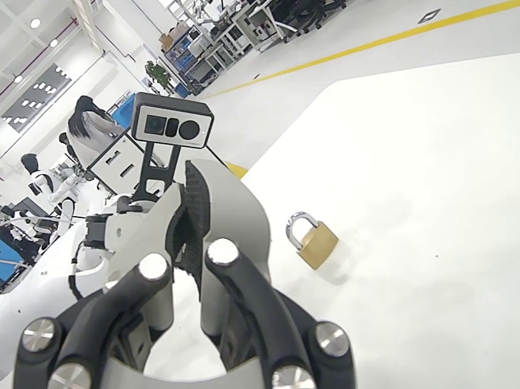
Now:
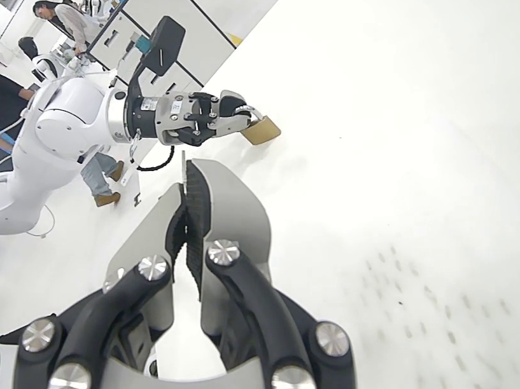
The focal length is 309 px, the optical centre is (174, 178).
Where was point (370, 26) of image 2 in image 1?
[430, 134]
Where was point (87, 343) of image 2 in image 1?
on the gripper
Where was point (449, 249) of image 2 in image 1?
out of view
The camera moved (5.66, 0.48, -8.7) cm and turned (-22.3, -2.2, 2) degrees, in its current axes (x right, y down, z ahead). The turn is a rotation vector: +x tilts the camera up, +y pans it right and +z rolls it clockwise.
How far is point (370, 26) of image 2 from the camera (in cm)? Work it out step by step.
In image 1: (430, 134)
Lens distortion: too large to triangulate
Estimated depth ≈ 36.7 cm
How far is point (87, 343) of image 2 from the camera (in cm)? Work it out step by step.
In image 1: it moves with the camera, so can't triangulate
Estimated depth ≈ 6.6 cm
